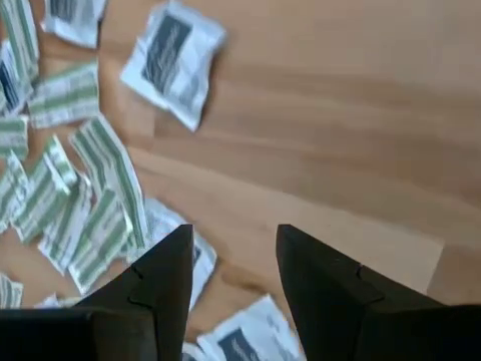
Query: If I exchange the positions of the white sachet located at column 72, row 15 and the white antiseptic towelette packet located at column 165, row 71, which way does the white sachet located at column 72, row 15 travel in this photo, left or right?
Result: right
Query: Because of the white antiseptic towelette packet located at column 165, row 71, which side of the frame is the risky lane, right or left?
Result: left
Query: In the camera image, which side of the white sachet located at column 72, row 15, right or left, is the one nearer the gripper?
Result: right
